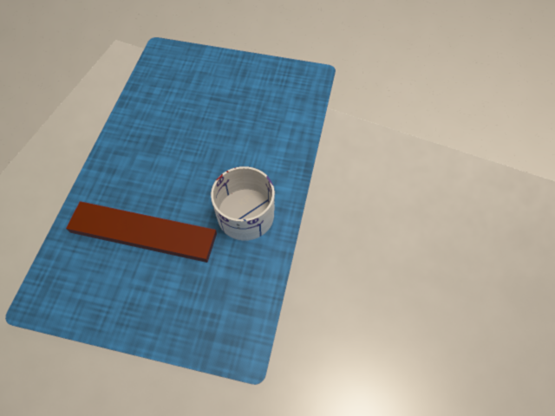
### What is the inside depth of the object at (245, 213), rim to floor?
Approx. 3.5 cm

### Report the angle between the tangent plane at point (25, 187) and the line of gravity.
Approx. 90 degrees

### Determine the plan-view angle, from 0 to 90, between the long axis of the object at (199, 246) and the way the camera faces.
Approx. 76 degrees

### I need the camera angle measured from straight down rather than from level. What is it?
Approx. 29 degrees

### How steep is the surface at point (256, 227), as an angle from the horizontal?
Approx. 89 degrees

